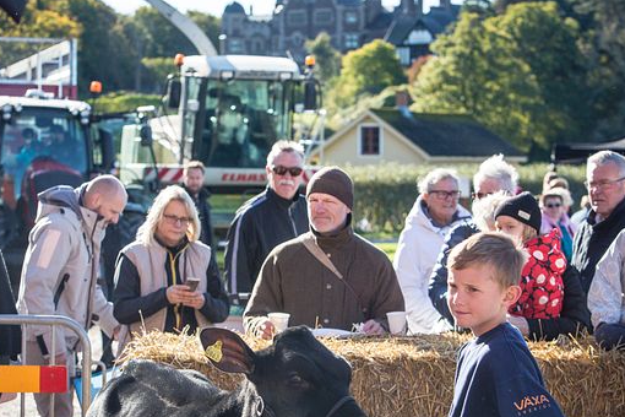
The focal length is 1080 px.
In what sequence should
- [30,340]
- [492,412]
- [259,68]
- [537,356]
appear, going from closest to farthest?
[492,412] < [537,356] < [30,340] < [259,68]

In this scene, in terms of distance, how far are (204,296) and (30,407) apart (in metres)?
4.13

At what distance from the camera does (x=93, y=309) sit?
738 centimetres

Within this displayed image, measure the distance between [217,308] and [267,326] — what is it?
1.58m

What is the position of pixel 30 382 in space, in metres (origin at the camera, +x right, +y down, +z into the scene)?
(-1.40, 0.86, 5.33)

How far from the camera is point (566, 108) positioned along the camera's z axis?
3146 inches

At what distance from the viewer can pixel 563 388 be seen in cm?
573

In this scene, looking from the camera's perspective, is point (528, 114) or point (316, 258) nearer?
point (316, 258)

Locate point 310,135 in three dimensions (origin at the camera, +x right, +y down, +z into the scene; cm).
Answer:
(-4, -152, 2264)

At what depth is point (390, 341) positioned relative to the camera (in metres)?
5.89

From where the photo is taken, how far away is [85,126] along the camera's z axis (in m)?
16.9

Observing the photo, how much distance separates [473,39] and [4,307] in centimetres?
7451

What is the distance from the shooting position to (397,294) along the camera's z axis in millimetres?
6229

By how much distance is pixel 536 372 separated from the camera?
3819mm

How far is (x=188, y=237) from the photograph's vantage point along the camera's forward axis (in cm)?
729

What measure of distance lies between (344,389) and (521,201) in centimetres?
216

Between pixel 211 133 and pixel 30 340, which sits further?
pixel 211 133

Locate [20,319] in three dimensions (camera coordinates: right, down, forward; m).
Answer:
(-1.45, 0.55, 5.35)

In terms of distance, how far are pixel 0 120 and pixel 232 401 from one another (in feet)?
42.2

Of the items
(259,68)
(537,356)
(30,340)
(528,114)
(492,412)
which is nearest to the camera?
(492,412)

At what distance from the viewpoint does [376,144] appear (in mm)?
74787

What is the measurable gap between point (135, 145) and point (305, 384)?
19709mm

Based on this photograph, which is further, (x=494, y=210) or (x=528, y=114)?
(x=528, y=114)
